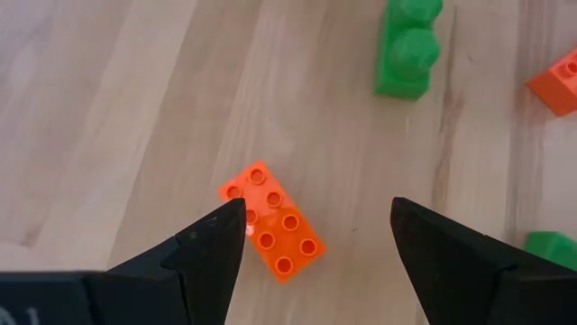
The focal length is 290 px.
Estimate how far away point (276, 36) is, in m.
0.206
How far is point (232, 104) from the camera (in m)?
0.195
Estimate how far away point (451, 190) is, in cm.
18.4
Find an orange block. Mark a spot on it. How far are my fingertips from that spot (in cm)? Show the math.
Where the fingertips would meet: at (318, 216), depth: about 11.0 cm
Orange block: at (271, 221), depth: about 15.9 cm
Ahead = object depth - fingertip depth = 15.9 - 11.0 = 4.9 cm
Right of the fingertips: about -2.1 cm
Down from the fingertips: about 1.1 cm
Straight-line distance = sqrt(ahead^2 + right^2 + down^2) = sqrt(4.9^2 + (-2.1)^2 + 1.1^2) = 5.4 cm
